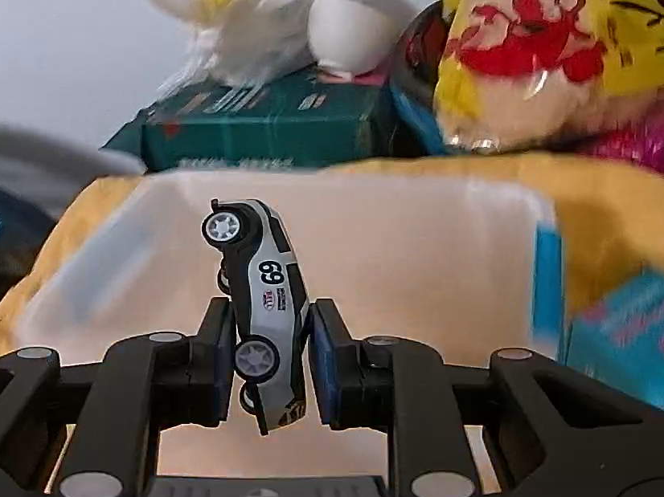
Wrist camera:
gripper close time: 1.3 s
<question>I'm curious how long the silver car seen at (267,308) is. A rough figure will do.</question>
<answer>around 5 centimetres</answer>
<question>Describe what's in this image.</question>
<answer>A black gripper holds a white and black toy car on end over a pale, open plastic bin, with boxes, a white cup-like item and plastic-wrapped items on yellow fabric behind it.</answer>
<question>the silver car seen at (267,308) broader than 3 centimetres
Return a boolean.</question>
<answer>false</answer>
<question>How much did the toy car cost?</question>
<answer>Can't tell the price from a photo.</answer>
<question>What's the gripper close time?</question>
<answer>1.3 s</answer>
